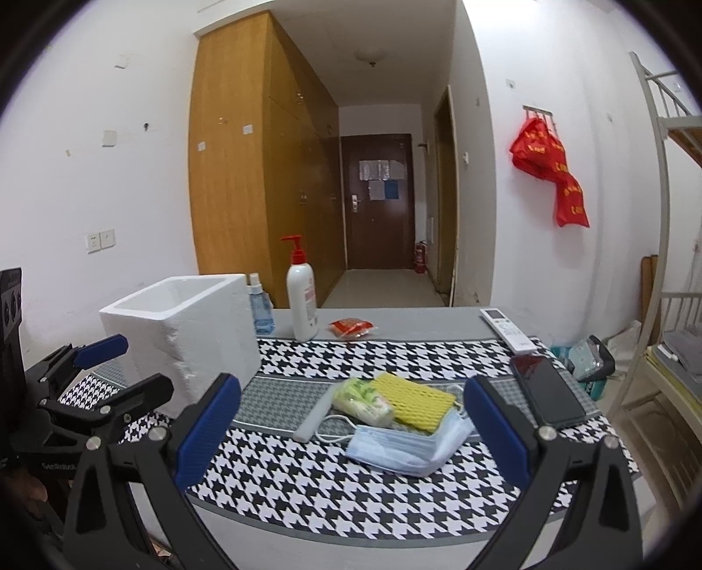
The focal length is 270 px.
**Question:** dist the spot at pixel (235, 218) to the spot at pixel (401, 205)? Give it in cm.
**Answer:** 279

**Question:** What is the distance between the spot at pixel (248, 189) and the spot at pixel (261, 489), measured point to point? Give it in cm.
**Answer:** 157

**Question:** Give the 3D distance separating the spot at pixel (490, 242) and the spot at pixel (361, 425). Give it in cm.
**Answer:** 135

**Question:** The spot at pixel (261, 489) vs the spot at pixel (248, 189): is the first one nearer the camera?
**Answer:** Yes

